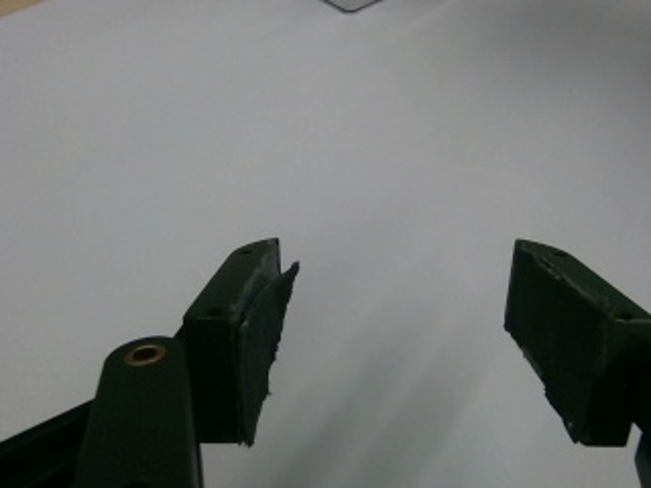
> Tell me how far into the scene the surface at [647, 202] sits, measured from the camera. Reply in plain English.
23.2 cm.
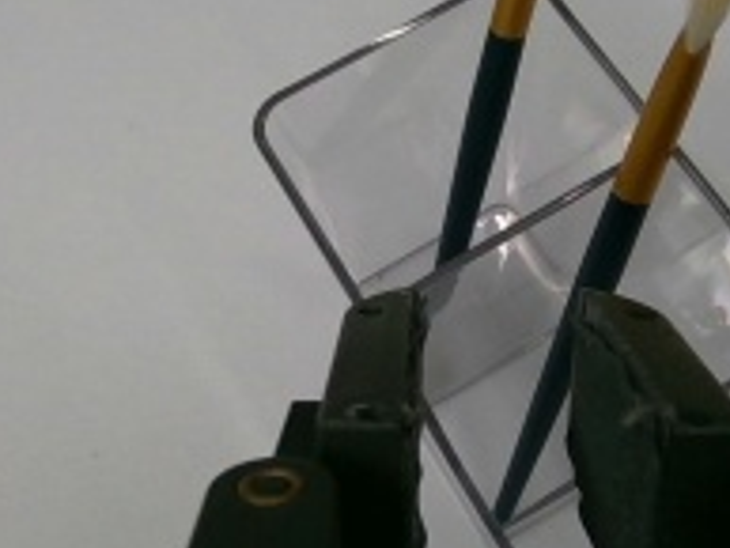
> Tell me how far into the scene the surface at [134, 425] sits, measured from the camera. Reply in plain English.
24.0 cm.
